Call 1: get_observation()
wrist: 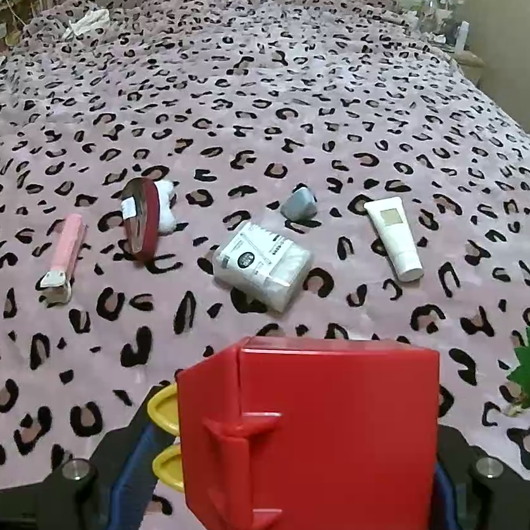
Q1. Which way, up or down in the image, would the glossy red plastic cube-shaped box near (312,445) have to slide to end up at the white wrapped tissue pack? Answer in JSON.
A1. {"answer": "up"}

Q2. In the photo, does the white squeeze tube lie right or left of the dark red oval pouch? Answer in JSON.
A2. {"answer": "right"}

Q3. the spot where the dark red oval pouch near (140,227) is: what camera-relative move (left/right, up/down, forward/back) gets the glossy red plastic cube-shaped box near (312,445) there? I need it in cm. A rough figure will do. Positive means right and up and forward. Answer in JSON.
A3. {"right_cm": -16, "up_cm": 10, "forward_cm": 31}

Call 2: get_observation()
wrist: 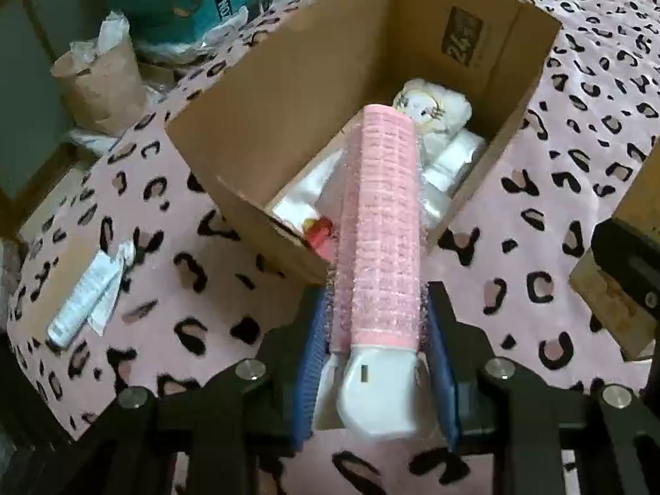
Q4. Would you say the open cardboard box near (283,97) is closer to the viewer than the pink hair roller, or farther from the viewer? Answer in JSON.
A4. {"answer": "farther"}

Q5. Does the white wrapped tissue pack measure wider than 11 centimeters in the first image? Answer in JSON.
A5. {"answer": false}

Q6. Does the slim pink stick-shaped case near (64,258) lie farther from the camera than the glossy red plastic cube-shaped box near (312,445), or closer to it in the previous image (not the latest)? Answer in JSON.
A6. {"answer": "farther"}

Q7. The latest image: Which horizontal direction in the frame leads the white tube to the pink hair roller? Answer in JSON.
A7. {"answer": "right"}

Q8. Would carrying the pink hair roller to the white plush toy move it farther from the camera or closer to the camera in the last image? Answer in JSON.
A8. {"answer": "farther"}

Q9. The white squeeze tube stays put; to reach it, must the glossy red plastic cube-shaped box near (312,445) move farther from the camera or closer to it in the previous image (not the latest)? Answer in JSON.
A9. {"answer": "farther"}

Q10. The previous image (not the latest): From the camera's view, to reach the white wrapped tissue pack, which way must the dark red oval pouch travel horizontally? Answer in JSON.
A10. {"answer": "right"}

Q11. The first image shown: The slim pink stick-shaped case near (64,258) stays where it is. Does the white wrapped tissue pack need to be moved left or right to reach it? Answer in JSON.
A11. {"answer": "left"}

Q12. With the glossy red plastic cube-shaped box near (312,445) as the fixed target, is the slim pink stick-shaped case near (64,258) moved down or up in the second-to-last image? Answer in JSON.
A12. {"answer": "down"}

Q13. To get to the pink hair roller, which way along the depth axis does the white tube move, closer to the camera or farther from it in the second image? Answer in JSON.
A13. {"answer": "closer"}

